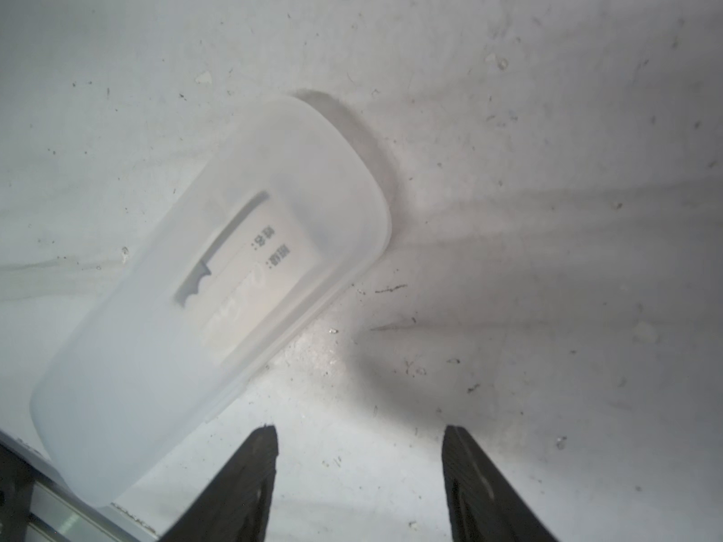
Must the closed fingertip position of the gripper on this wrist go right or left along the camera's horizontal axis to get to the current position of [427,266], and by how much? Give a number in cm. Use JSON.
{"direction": "right", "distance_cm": 2.6}

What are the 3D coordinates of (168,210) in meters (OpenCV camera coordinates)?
(-0.096, -0.028, 0.151)

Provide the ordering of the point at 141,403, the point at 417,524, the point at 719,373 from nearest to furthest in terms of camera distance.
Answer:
the point at 719,373 < the point at 417,524 < the point at 141,403

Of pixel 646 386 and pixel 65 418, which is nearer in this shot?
pixel 646 386

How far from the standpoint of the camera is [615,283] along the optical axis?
0.352 feet

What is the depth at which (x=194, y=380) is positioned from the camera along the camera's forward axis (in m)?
0.155

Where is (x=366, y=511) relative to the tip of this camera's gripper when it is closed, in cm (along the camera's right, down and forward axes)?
(0.1, 5.0, 4.2)

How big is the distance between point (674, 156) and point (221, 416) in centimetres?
21.0

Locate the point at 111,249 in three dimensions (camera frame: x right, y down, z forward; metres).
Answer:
(-0.133, -0.011, 0.163)

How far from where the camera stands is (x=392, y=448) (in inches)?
5.20

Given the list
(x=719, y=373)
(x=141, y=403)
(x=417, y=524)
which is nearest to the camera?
(x=719, y=373)

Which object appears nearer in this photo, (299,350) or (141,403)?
(299,350)

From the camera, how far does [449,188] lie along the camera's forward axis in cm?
11.8

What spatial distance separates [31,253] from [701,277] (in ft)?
1.040

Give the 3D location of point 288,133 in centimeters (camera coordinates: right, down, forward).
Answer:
(-3.2, -5.6, 13.3)

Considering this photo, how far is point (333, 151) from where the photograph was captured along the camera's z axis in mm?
128

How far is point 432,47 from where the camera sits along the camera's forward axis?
116 mm

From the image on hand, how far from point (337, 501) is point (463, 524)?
7.7cm

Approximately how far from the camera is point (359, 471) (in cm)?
13.7

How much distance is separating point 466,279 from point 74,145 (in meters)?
0.211

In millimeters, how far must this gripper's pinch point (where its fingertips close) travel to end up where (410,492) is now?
57

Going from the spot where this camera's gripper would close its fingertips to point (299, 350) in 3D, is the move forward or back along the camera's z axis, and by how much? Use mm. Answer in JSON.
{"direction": "forward", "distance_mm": 45}

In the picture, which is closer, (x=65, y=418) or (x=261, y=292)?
(x=261, y=292)

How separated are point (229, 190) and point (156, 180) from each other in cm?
4.3

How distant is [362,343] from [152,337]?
11.3cm

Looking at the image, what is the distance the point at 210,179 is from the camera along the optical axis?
0.473 ft

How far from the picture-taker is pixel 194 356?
154 millimetres
